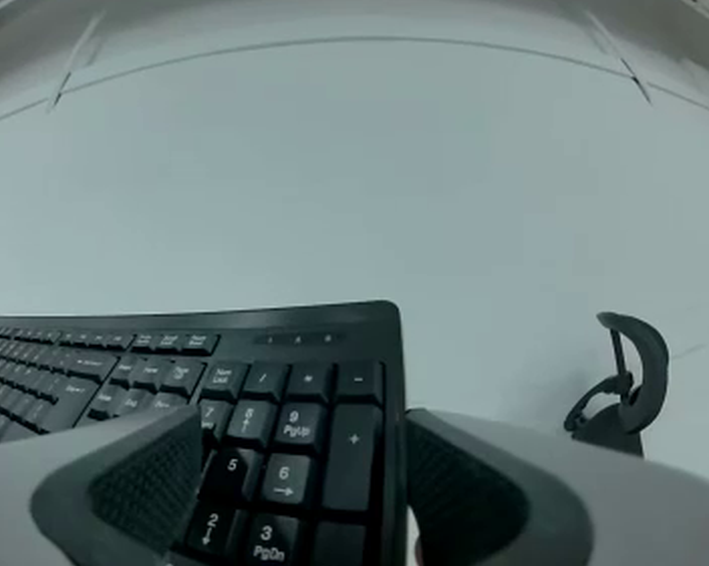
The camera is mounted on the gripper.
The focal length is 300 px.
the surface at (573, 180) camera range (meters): 0.79
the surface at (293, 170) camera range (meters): 0.72
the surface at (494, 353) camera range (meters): 0.63
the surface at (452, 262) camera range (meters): 0.68
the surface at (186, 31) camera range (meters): 0.94
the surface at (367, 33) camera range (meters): 0.91
